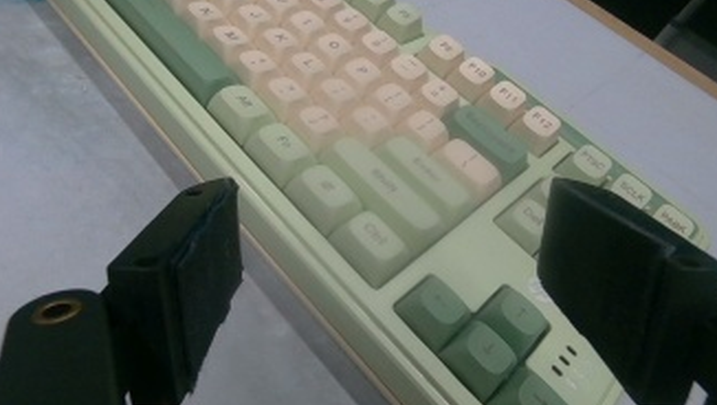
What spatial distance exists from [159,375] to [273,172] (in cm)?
10.3

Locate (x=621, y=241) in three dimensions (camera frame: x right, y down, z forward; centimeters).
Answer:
(4.3, 0.6, 7.9)

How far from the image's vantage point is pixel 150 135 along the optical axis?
0.190 m

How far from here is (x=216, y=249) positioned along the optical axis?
8.5 cm

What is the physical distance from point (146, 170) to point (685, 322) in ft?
0.558

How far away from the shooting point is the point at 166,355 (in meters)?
0.069

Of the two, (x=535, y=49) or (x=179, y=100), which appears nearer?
(x=179, y=100)

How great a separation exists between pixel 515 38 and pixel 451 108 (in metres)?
0.172

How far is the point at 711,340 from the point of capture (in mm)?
69

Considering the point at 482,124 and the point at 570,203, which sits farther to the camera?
the point at 482,124

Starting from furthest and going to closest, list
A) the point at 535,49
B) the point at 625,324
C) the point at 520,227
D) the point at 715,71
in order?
the point at 715,71, the point at 535,49, the point at 520,227, the point at 625,324

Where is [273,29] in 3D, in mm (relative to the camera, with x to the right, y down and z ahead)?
(-37, -76, 208)

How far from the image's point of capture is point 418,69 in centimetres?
21.2

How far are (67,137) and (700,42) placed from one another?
5.546 feet

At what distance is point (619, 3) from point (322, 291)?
1.726m

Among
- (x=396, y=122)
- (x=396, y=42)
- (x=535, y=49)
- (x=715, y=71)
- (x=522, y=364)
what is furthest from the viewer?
(x=715, y=71)

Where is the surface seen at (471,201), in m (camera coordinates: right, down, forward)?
(0.042, 0.000, 0.178)

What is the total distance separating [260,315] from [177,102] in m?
0.086

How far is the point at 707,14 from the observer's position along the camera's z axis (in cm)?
134.4

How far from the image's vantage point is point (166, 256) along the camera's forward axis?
6.9 cm

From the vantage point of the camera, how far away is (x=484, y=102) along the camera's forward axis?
0.703 feet

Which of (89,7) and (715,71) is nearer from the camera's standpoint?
(89,7)

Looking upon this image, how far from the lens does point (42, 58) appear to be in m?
0.199
